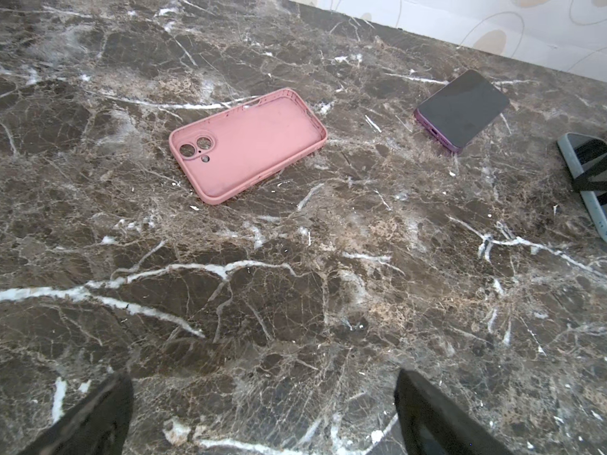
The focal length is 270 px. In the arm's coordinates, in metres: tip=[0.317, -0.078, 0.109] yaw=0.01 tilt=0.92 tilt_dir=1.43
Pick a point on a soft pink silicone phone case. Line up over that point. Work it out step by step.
Soft pink silicone phone case: pixel (266, 132)
Spot straight below the gripper: (233, 381)
Gap right in the image ≈ 0.024 m
Gap up in the image ≈ 0.210 m
Image right, in the arm's axes = (cos(yaw), sin(yaw)) = (cos(0.01), sin(0.01)) = (1.000, 0.010)
Image up, in the arm's axes = (-sin(yaw), cos(yaw)) = (-0.010, 1.000)
Move = gap right · image right + gap up · image up = 0.024 · (1.000, 0.010) + 0.210 · (-0.010, 1.000) = (0.022, 0.210) m
New position = tip + move = (0.317, -0.078) + (0.022, 0.210) = (0.339, 0.132) m
Distance to move = √(0.022² + 0.210²) = 0.211 m
Lined up before moving (within 0.02 m)? 0.211 ≥ 0.02, so no
